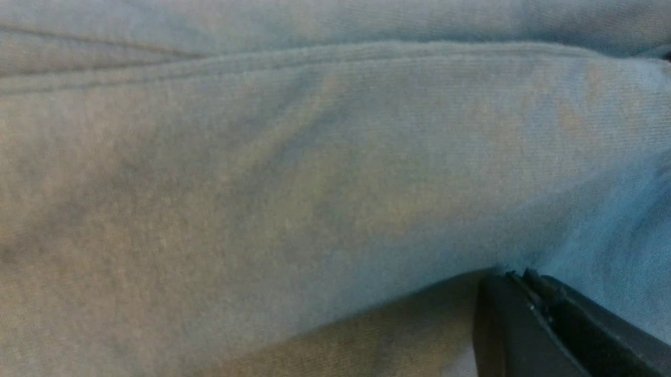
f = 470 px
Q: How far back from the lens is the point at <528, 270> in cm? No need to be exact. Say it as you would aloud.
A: Eleven centimetres.
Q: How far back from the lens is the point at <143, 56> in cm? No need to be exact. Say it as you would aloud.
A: Nine centimetres.
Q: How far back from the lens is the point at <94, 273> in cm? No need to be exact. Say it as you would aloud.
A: Ten centimetres.
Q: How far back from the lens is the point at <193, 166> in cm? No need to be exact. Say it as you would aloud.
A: Ten centimetres.
